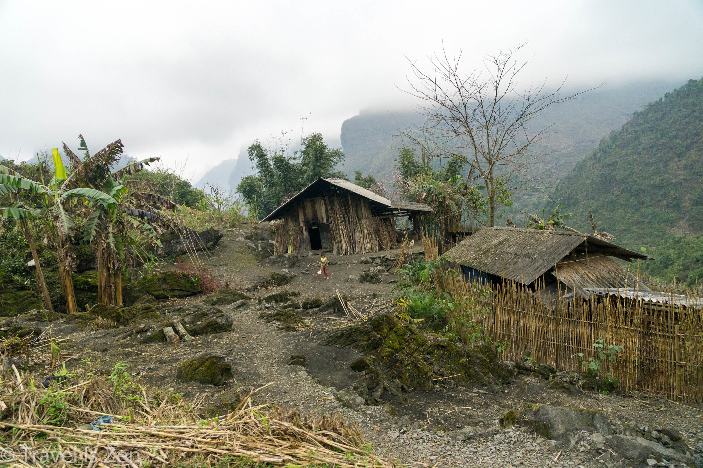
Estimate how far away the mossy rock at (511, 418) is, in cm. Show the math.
Edge pixels: (499, 422), (522, 413)
Physical size ≈ 27.7 cm
Apparent size = √((522 - 499)² + (422 - 413)²) = 25 px
Focal length ≈ 360 px
Depth = focal length · physical size / apparent size = 360 · 27.7 / 25 = 398.9 cm
